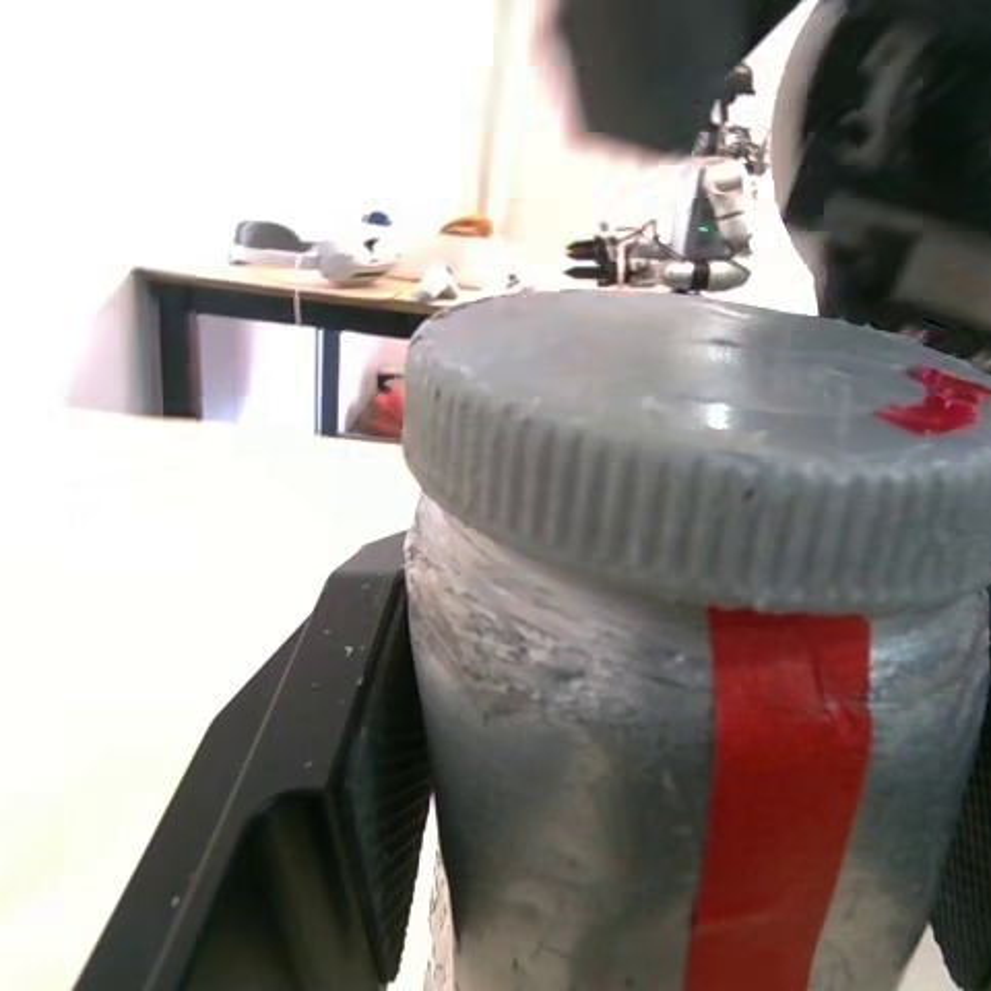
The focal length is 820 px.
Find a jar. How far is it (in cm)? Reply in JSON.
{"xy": [550, 828], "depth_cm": 6.1}
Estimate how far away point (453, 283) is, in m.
1.26
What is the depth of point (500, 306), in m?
0.08
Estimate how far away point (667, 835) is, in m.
0.06
